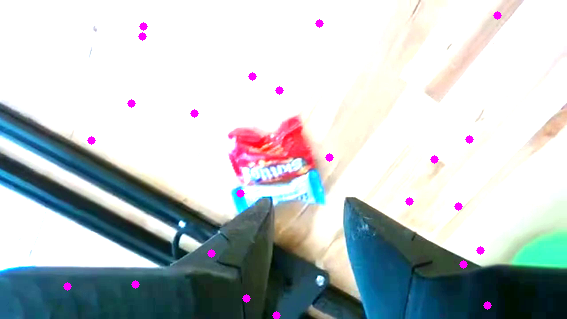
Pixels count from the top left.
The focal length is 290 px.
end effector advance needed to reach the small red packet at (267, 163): 148 mm.
